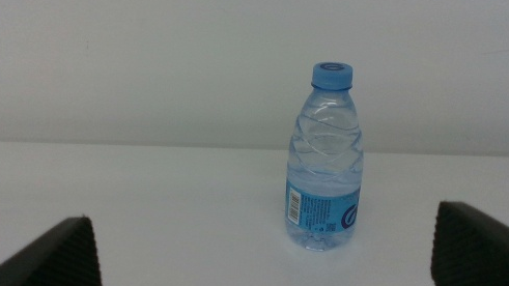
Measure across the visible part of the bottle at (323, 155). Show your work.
Actual size ≈ 5.9 cm
Edges: (290, 154), (362, 158)
Apparent size = √((362 − 290)² + (158 − 154)²) = 72 px
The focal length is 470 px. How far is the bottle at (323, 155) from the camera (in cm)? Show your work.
Depth = focal length × actual size ÷ apparent size = 470 × 5.9 ÷ 72 = 38.5 cm
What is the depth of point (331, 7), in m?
0.587
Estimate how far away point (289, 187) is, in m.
0.396
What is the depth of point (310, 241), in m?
0.402
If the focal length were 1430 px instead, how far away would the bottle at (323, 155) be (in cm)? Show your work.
Depth = focal length × actual size ÷ apparent size = 1430 × 5.9 ÷ 72 = 117.2 cm
